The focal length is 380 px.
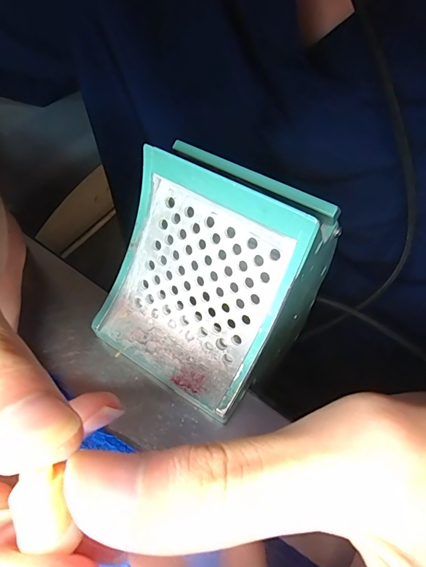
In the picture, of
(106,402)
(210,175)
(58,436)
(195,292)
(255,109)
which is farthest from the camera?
(255,109)

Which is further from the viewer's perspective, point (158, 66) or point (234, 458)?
point (158, 66)

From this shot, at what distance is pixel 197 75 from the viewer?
22.3 cm

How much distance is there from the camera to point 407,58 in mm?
174

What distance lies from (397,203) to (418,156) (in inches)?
1.34

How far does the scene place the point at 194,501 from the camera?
0.072 m

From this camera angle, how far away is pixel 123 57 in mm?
234

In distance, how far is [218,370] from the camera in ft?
0.534

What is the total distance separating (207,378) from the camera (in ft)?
0.528

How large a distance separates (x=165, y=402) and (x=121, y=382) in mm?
22

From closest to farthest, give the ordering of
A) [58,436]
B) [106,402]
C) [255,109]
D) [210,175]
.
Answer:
1. [58,436]
2. [106,402]
3. [210,175]
4. [255,109]

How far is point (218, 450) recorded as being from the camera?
0.259ft

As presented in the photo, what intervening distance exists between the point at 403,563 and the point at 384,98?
19.6cm

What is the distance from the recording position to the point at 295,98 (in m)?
0.212

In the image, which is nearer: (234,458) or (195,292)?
(234,458)

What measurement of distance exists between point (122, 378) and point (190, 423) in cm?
3.7

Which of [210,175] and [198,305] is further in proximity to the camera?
[198,305]

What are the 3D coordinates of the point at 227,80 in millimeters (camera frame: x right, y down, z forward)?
(9, -117, 219)

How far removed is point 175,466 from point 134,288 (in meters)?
0.110

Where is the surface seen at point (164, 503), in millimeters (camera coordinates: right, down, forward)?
(-9, 41, 71)

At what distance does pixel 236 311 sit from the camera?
0.156 meters

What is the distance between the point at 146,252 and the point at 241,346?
0.194 ft

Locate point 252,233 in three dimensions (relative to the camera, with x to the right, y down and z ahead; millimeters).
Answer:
(15, -19, 146)
